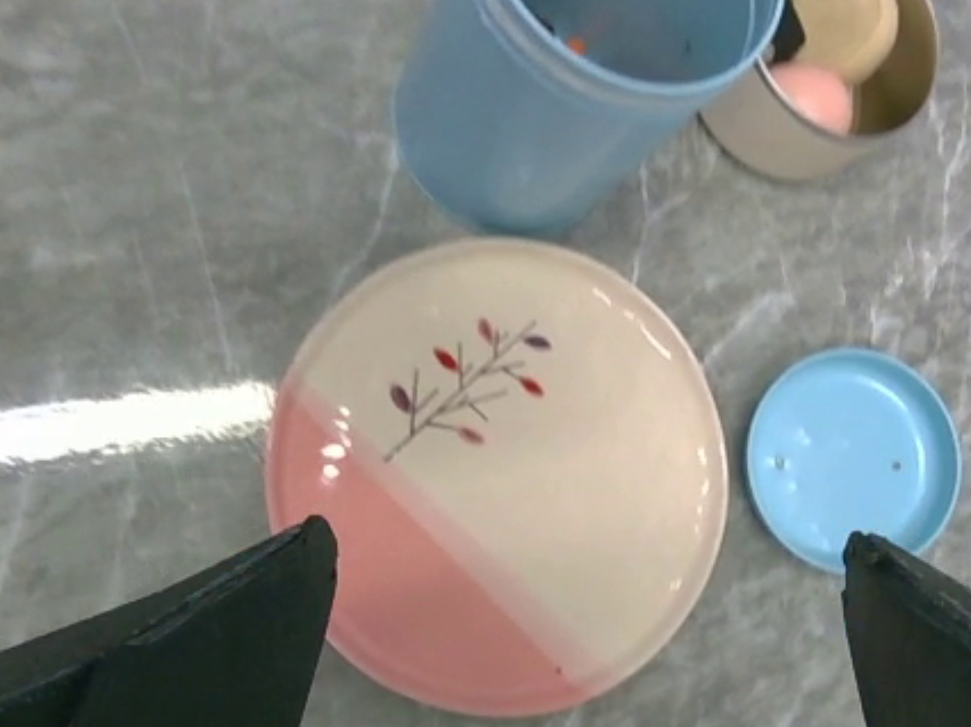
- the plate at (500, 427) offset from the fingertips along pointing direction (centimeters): 17.7
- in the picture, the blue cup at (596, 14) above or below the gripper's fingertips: above
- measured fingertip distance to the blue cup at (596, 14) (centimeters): 31.9
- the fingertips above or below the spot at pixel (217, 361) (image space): below
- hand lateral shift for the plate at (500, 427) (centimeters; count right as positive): -5.0
